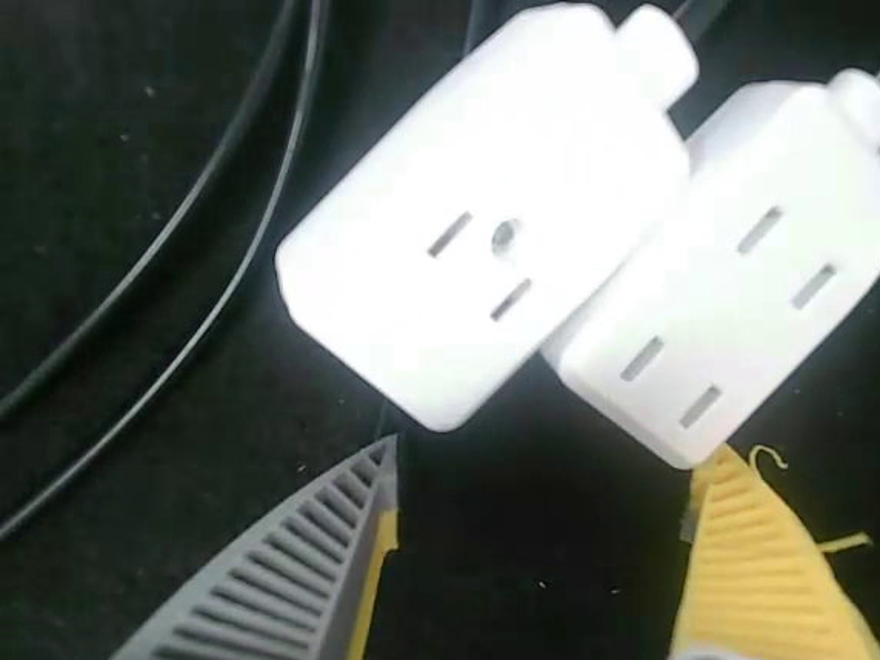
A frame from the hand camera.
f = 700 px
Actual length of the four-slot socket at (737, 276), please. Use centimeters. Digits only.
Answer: 5.7
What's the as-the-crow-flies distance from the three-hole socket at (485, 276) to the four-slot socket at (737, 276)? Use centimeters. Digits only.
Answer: 3.4
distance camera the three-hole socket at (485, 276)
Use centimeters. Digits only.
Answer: 8.8
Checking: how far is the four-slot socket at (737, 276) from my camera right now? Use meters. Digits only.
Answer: 0.092
